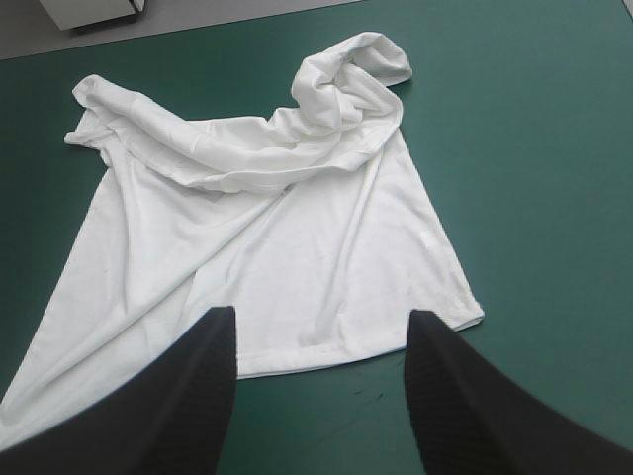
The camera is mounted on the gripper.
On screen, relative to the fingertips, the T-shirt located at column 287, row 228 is higher.
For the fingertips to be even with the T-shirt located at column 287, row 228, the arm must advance 381mm.
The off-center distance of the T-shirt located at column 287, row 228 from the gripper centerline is 33mm to the left.
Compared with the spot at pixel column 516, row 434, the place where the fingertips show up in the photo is higher.
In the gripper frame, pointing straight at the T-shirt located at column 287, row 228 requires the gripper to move down.
